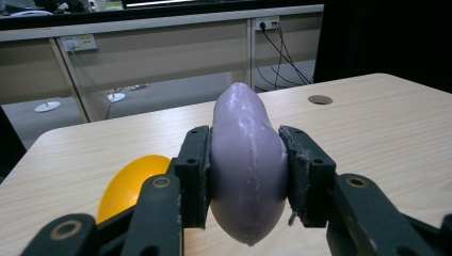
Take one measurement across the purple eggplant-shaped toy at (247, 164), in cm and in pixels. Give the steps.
Physical size ≈ 2.8 cm
Endpoints: (210, 164), (287, 164)
Size in the image = 287 - 210 = 77 px
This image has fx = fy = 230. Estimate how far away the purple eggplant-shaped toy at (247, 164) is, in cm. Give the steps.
Depth = focal length × physical size / size in the image = 230 × 2.8 / 77 = 8.4 cm
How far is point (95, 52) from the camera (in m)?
1.616
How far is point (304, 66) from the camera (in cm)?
199.9
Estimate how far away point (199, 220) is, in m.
0.078
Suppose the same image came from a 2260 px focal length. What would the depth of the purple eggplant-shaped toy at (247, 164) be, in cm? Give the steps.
Depth = focal length × physical size / size in the image = 2260 × 2.8 / 77 = 82.2 cm
